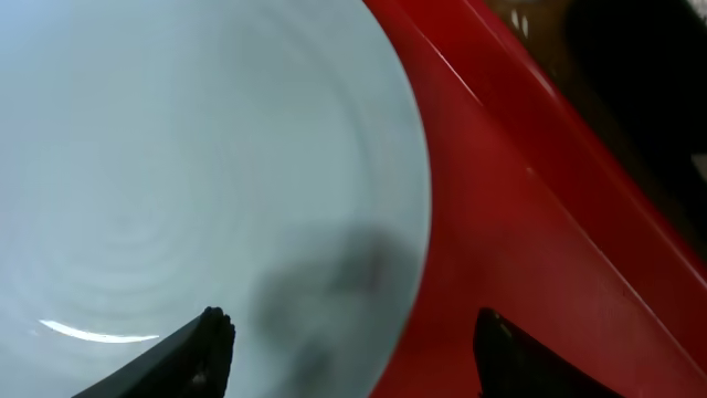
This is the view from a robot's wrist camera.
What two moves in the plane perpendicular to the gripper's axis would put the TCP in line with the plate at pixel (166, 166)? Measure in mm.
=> 58 millimeters to the left and 32 millimeters up
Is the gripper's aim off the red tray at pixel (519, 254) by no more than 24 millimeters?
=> No
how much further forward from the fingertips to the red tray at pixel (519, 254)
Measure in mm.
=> About 29 millimeters
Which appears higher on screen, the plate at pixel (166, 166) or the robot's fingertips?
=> The plate at pixel (166, 166)
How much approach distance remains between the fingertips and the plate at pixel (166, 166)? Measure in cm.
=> About 3.4 centimeters
